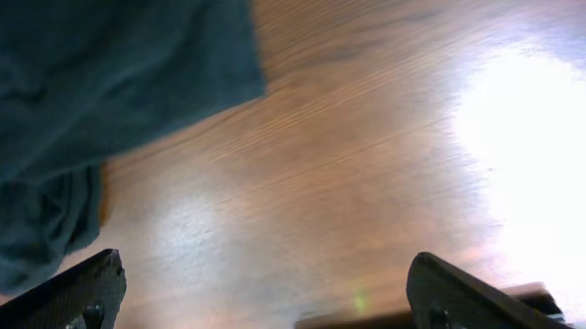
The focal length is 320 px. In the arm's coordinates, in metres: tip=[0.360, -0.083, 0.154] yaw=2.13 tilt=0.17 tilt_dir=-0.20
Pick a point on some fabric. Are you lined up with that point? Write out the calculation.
Fabric: at (102, 56)
Spot straight below the gripper: (294, 79)
Offset right in the image: about -0.145 m
Offset up in the image: about 0.012 m
Image right, in the arm's axes = (cos(yaw), sin(yaw)) = (cos(2.13), sin(2.13)) = (-0.531, 0.848)
Image up, in the arm's axes = (-sin(yaw), cos(yaw)) = (-0.848, -0.531)
Move = offset right * image right + offset up * image up = -0.145 * (-0.531, 0.848) + 0.012 * (-0.848, -0.531) = (0.067, -0.129) m
New position = tip + move = (0.360, -0.083) + (0.067, -0.129) = (0.427, -0.212) m
Distance to move = sqrt(0.067^2 + (-0.129)^2) = 0.145 m
Lined up (within 0.02 m)? 0.145 >= 0.02, so no
